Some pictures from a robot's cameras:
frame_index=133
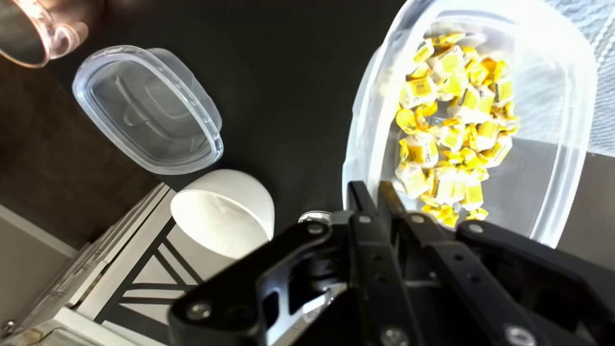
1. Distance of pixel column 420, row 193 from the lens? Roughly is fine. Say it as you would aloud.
twenty-one centimetres
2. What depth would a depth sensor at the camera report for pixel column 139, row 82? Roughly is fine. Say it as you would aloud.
forty-seven centimetres
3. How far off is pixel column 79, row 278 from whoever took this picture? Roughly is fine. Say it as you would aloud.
one hundred thirty-six centimetres
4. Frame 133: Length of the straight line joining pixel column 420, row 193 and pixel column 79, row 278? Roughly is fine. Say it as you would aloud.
one hundred fifty-four centimetres
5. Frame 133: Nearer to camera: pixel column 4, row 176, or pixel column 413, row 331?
pixel column 413, row 331
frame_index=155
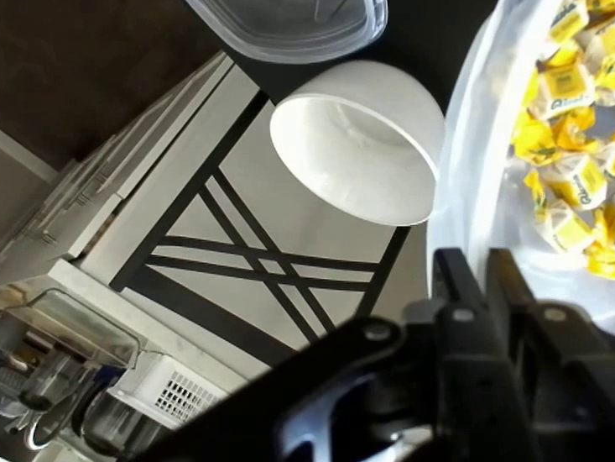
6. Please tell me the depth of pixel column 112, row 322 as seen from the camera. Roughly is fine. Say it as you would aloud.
one hundred twenty-seven centimetres
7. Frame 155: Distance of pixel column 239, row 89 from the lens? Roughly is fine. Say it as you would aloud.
one hundred thirty-eight centimetres
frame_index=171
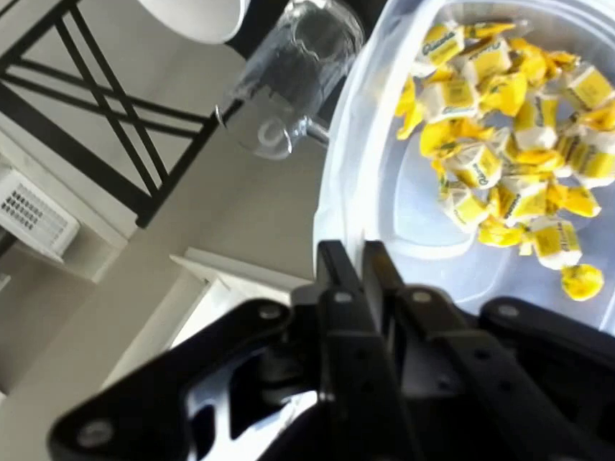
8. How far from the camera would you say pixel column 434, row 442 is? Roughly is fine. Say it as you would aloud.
nine centimetres
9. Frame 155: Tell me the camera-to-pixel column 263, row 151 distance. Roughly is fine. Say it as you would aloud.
one hundred twenty-nine centimetres
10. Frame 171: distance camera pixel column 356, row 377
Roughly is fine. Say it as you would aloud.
nine centimetres
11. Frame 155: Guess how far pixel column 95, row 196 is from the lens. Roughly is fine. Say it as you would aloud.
one hundred fifty-seven centimetres
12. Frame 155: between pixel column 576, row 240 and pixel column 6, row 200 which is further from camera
pixel column 6, row 200
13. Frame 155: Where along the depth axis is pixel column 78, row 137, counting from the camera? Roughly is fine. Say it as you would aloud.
three hundred ten centimetres
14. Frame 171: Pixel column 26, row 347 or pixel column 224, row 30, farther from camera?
pixel column 26, row 347
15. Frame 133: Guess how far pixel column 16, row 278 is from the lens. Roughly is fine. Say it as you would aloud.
two hundred seventy-three centimetres
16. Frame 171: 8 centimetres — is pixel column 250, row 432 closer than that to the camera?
no
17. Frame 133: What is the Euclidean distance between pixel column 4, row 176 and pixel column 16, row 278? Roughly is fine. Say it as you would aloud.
eighty centimetres
